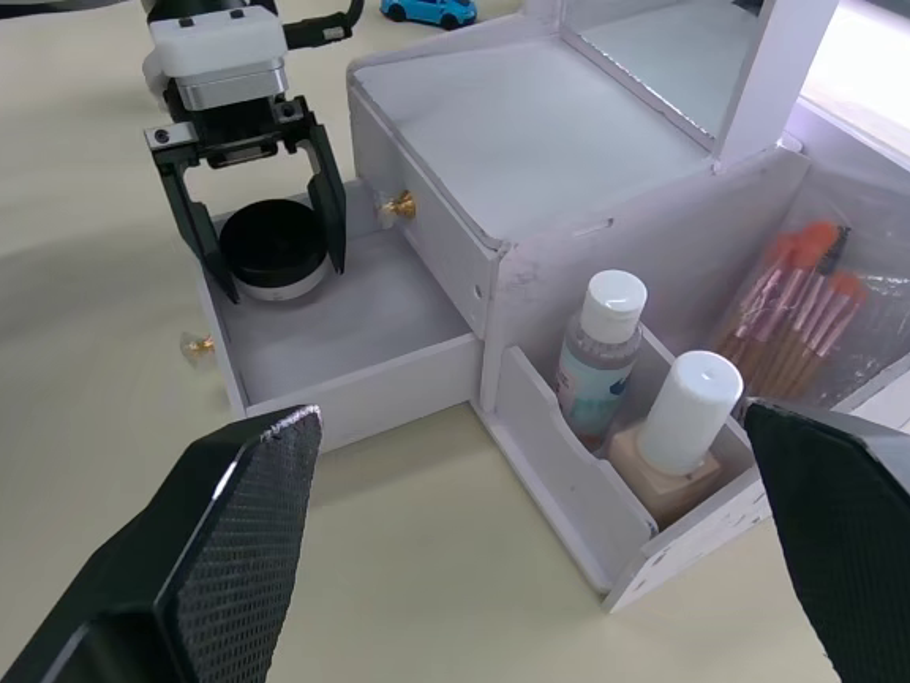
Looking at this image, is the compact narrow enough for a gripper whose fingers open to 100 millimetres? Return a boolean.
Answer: True
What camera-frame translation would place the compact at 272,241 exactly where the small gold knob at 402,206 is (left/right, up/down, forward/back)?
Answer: 74 millimetres right / 9 millimetres up / 37 millimetres back
